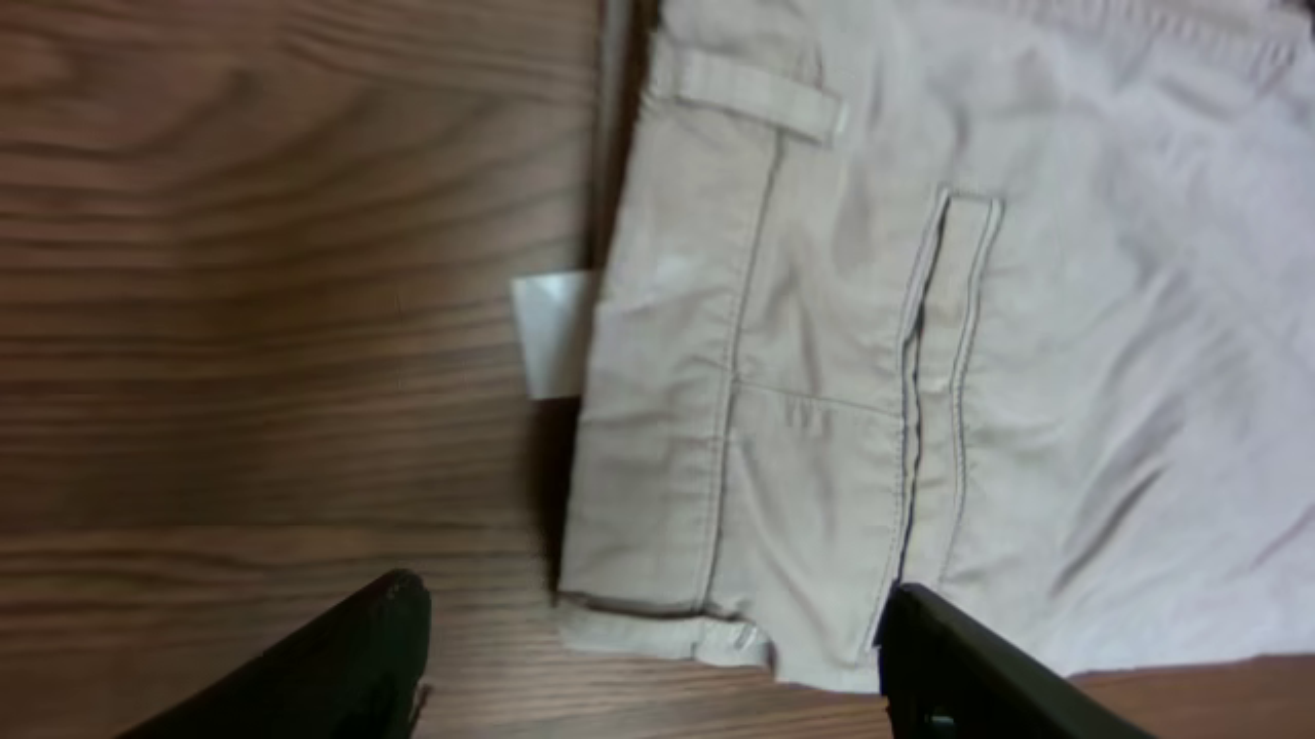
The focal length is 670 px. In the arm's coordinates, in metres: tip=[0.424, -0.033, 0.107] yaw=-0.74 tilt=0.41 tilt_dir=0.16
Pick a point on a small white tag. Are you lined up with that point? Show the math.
Small white tag: at (555, 296)
Going straight down, the gripper lands at: (575, 463)
Gap right in the picture: about 0.000 m
Gap up in the picture: about 0.041 m
Picture right, in the arm's axes = (cos(yaw), sin(yaw)) = (cos(-0.74), sin(-0.74)) = (0.738, -0.674)
Picture up, in the arm's axes = (-sin(yaw), cos(yaw)) = (0.674, 0.738)
Move = gap right * picture right + gap up * picture up = 0.000 * (0.738, -0.674) + 0.041 * (0.674, 0.738) = (0.028, 0.030) m
Target = tip + move = (0.424, -0.033) + (0.028, 0.030) = (0.452, -0.003) m
Distance to move = sqrt(0.028^2 + 0.030^2) = 0.041 m
Lined up (within 0.02 m)? 0.041 >= 0.02, so no
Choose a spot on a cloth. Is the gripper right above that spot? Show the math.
Cloth: at (952, 380)
Going straight down, the gripper lands at: (575, 463)
Gap right in the picture: about 0.112 m
Gap up in the picture: about 0.017 m
Picture right, in the arm's axes = (cos(yaw), sin(yaw)) = (cos(-0.74), sin(-0.74)) = (0.738, -0.674)
Picture up, in the arm's axes = (-sin(yaw), cos(yaw)) = (0.674, 0.738)
Move = gap right * picture right + gap up * picture up = 0.112 * (0.738, -0.674) + 0.017 * (0.674, 0.738) = (0.094, -0.063) m
Target = tip + move = (0.424, -0.033) + (0.094, -0.063) = (0.518, -0.096) m
Distance to move = sqrt(0.094^2 + (-0.063)^2) = 0.113 m
Lined up (within 0.02 m)? 0.113 >= 0.02, so no
